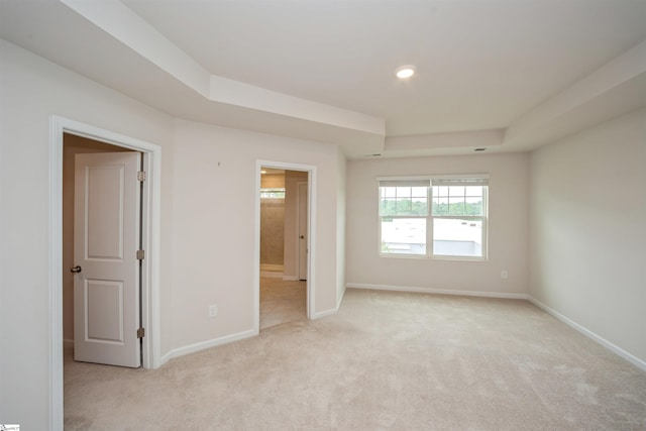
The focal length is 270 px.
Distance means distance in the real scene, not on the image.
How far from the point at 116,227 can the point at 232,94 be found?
1.63 m

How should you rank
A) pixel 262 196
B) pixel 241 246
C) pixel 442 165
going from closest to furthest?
1. pixel 241 246
2. pixel 442 165
3. pixel 262 196

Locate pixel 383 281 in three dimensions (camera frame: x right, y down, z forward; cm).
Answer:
(114, 125, 520)

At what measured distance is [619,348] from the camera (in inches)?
111

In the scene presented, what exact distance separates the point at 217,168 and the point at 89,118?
120 cm

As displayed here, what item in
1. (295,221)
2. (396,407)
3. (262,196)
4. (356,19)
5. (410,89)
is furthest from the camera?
(262,196)

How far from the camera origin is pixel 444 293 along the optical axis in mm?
4945

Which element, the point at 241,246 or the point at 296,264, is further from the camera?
the point at 296,264

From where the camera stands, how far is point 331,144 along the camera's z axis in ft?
12.9

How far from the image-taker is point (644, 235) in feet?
8.63

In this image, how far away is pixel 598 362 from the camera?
268 cm

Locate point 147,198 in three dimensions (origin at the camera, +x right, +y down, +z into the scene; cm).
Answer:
(-163, -16, 254)

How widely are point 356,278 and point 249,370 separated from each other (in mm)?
3099

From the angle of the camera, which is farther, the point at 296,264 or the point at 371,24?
the point at 296,264

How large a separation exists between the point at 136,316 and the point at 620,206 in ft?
16.3

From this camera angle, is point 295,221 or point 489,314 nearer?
point 489,314

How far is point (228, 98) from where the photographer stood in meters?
2.44

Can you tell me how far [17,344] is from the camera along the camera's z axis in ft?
4.98

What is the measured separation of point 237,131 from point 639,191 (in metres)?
4.16

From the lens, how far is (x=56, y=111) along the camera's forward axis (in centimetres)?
171

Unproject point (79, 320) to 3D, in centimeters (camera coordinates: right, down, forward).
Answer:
(-233, 100, 262)

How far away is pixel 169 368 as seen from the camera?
8.40 feet

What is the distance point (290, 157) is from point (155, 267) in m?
1.96
